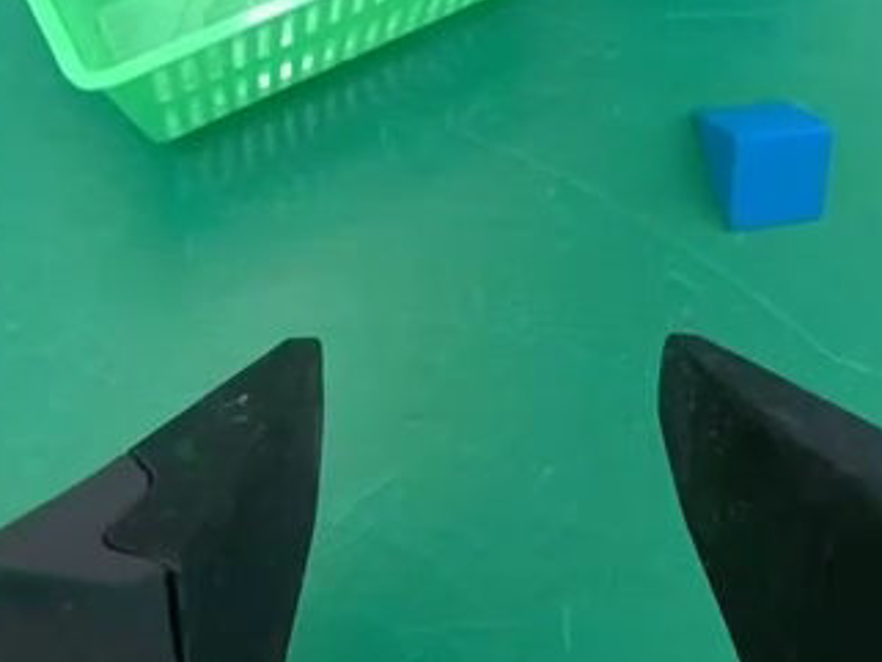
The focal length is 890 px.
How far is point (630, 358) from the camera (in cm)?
23.9
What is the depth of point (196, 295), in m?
0.238
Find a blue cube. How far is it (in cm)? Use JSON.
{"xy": [765, 141], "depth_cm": 24.7}
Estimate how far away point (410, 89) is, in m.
0.270
